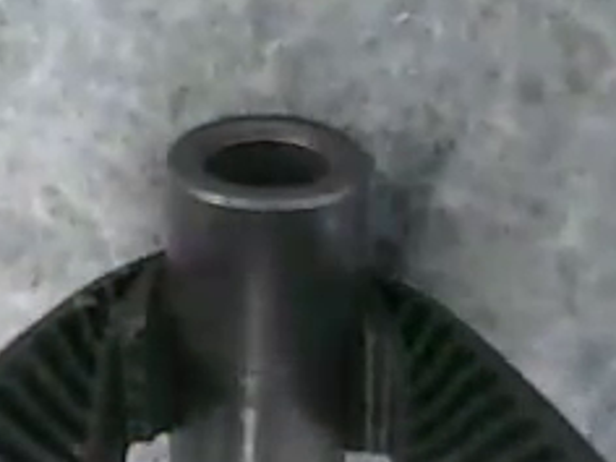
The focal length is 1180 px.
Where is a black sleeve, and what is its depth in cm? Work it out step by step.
Location: (267, 241)
Edges: (173, 314), (364, 314)
Size in pixels = 364 − 173 = 191 px
True size ≈ 1.8 cm
Distance from the camera = focal length × true size / size in pixels = 1180 × 1.8 / 191 = 11.1 cm
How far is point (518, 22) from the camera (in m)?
0.12
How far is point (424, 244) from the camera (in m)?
0.12
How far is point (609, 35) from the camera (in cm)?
11.9
